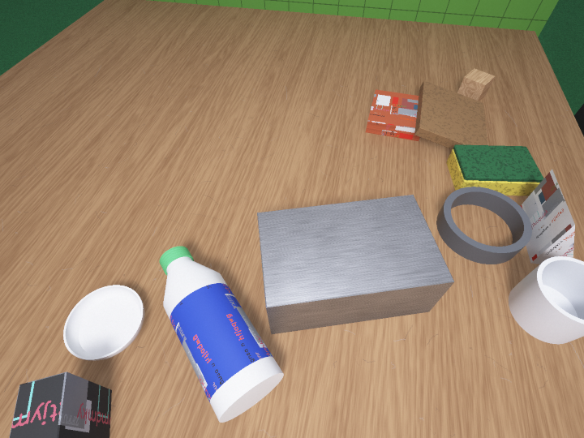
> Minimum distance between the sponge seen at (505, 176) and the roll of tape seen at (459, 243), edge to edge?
Approx. 0.7 cm.
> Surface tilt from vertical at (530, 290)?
Approx. 1°.
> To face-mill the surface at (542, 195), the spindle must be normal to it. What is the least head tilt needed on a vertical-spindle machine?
Approx. 90°.
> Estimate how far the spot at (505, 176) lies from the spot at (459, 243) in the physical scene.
Approx. 11.3 cm.
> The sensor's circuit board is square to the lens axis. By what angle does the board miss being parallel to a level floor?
Approx. 37°.
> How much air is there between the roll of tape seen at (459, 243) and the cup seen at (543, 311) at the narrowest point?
Approx. 2.5 cm.
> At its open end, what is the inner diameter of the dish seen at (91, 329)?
Approx. 6.8 cm.
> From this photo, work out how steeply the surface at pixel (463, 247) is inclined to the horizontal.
Approx. 90°.
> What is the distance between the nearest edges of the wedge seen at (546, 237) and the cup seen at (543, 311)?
Approx. 2.3 cm.
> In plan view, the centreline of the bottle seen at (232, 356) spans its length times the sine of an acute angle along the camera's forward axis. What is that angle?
Approx. 55°.
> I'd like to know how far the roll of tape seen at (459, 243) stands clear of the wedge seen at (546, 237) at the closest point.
Approx. 0.4 cm.
